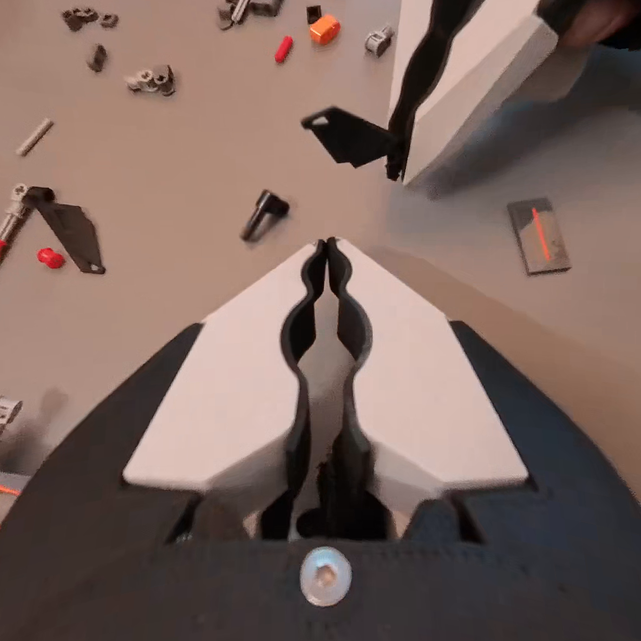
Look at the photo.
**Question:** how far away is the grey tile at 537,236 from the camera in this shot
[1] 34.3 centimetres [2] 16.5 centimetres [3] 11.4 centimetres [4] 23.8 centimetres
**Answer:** 2

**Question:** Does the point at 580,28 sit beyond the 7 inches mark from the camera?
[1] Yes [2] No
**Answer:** 2

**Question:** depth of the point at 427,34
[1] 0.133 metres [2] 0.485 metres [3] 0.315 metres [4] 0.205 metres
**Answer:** 1

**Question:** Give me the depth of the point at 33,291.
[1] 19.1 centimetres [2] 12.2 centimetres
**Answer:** 1

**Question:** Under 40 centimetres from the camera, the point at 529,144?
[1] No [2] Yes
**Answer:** 2

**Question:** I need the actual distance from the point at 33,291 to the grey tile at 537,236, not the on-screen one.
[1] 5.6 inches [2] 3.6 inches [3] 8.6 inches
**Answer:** 3

